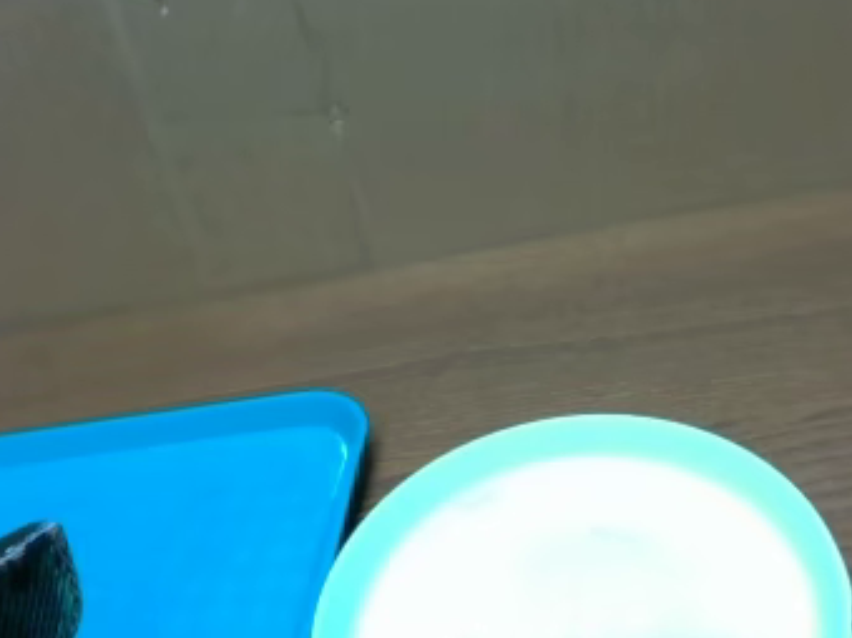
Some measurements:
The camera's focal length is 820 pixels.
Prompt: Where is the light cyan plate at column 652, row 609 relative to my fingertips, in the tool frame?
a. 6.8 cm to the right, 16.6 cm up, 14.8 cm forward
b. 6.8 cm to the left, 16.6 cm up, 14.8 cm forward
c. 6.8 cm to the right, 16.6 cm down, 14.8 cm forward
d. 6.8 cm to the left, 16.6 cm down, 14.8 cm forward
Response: c.

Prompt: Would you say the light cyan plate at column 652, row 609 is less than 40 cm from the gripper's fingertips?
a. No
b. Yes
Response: b.

